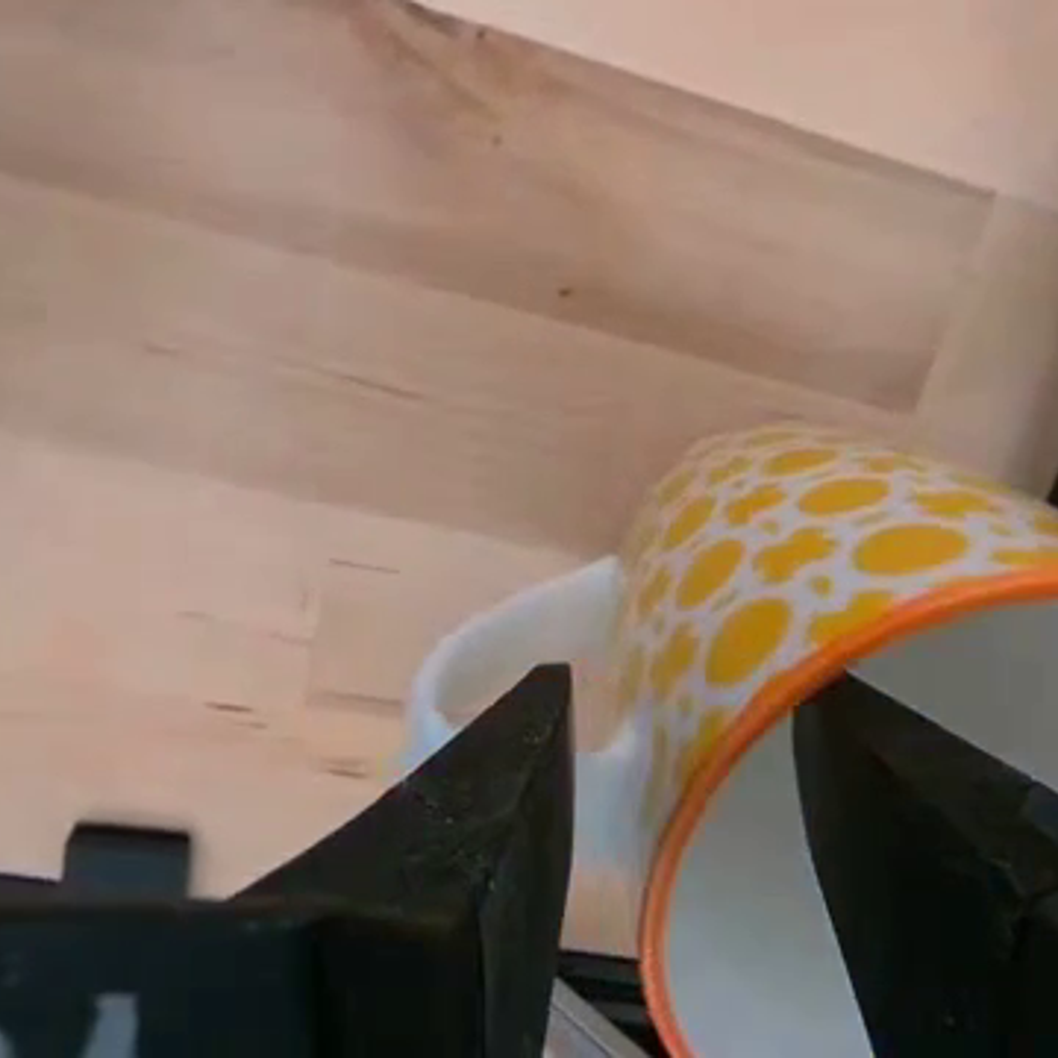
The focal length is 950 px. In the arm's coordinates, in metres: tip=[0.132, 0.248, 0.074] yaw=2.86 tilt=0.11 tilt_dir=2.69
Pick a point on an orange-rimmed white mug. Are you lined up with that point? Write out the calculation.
Orange-rimmed white mug: pixel (824, 559)
Spot straight below the gripper: (695, 694)
Error right in the image: about 0.015 m
Error up in the image: about 0.014 m
Image right, in the arm's axes = (cos(yaw), sin(yaw)) = (cos(2.86), sin(2.86)) = (-0.961, 0.278)
Image up, in the arm's axes = (-sin(yaw), cos(yaw)) = (-0.278, -0.961)
Move = error right * image right + error up * image up = 0.015 * (-0.961, 0.278) + 0.014 * (-0.278, -0.961) = (-0.018, -0.009) m
New position = tip + move = (0.132, 0.248) + (-0.018, -0.009) = (0.114, 0.239) m
Distance to move = sqrt((-0.018)^2 + (-0.009)^2) = 0.02012 m
Lined up (within 0.02 m)? 0.02012 >= 0.02, so no
